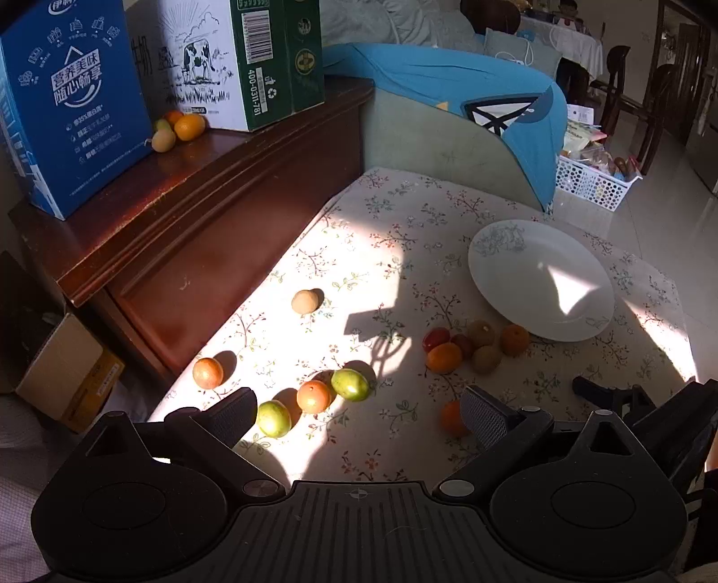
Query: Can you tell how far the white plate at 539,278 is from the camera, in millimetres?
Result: 380
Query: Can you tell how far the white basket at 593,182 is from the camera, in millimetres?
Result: 1037
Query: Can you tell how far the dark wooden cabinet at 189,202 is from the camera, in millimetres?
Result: 244
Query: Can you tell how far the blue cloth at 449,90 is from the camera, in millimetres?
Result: 399
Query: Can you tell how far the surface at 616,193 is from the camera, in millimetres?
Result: 999
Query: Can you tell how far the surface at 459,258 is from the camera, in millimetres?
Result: 405
